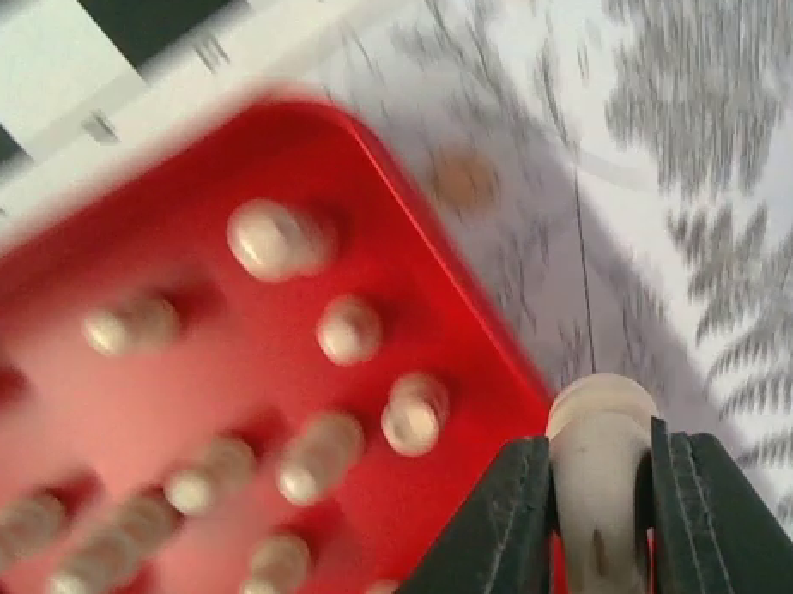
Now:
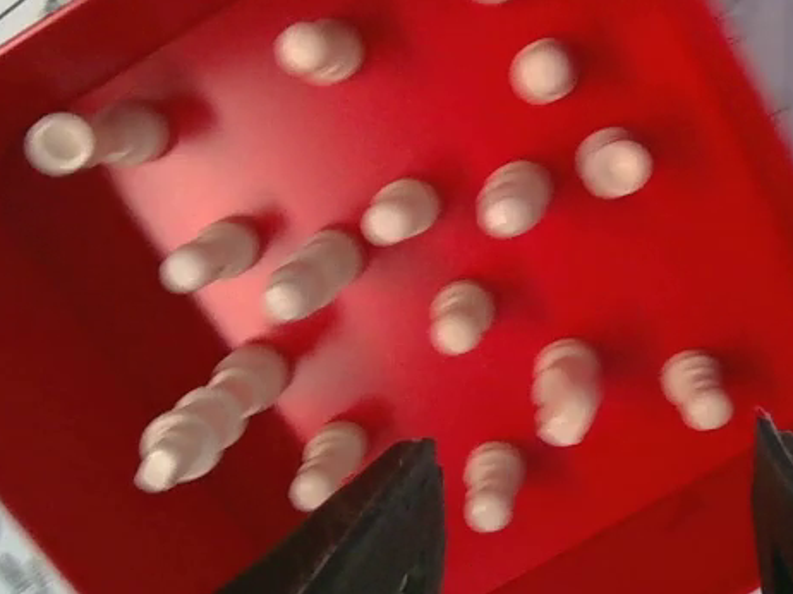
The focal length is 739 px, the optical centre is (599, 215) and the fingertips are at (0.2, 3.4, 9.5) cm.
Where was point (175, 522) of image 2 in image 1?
out of view
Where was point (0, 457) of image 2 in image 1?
out of view
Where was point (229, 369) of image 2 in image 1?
out of view
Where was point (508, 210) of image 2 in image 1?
[303, 471]
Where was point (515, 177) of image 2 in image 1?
[318, 433]
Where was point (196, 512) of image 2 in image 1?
out of view
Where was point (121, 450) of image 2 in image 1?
out of view
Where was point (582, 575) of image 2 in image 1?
out of view
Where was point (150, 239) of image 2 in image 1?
out of view
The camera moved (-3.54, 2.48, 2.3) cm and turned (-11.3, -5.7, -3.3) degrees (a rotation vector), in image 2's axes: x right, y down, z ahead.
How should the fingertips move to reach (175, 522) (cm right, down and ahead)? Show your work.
Match in image 1: out of view, so can't triangulate
Depth by eye: about 19.9 cm
Right of the camera: about -11.5 cm
Down from the camera: about 8.4 cm
Offset = (right, down, depth) - fingertips = (-11.5, 8.4, 19.9) - (0.2, 3.4, 9.5) = (-11.7, 5.0, 10.4) cm
Between the fingers? no
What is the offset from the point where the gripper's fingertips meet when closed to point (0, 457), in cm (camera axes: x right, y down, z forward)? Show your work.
Match in image 1: out of view, so can't triangulate
Depth by eye: about 16.9 cm
Right of the camera: about -13.9 cm
Down from the camera: about 5.6 cm
Offset = (right, down, depth) - fingertips = (-13.9, 5.6, 16.9) - (0.2, 3.4, 9.5) = (-14.1, 2.2, 7.4) cm
Between the fingers? no
